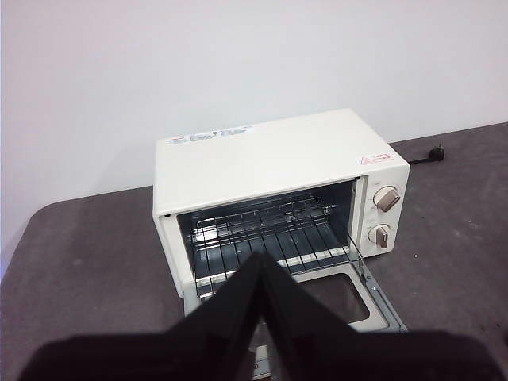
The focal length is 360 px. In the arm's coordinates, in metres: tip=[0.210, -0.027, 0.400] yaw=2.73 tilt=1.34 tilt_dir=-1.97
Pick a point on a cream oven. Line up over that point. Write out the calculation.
Cream oven: at (290, 182)
Where the gripper would land: below the image
Gap right in the image ≈ 0.028 m
Gap up in the image ≈ 0.323 m
Image right, in the arm's axes = (cos(yaw), sin(yaw)) = (cos(2.73), sin(2.73)) = (-0.916, 0.400)
Image up, in the arm's axes = (-sin(yaw), cos(yaw)) = (-0.400, -0.916)
Move = gap right * image right + gap up * image up = 0.028 * (-0.916, 0.400) + 0.323 * (-0.400, -0.916) = (-0.155, -0.285) m
Target = tip + move = (0.210, -0.027) + (-0.155, -0.285) = (0.055, -0.312) m
Distance to move = sqrt((-0.155)^2 + (-0.285)^2) = 0.324 m
Lined up before the move (within 0.02 m)? 0.324 >= 0.02, so no
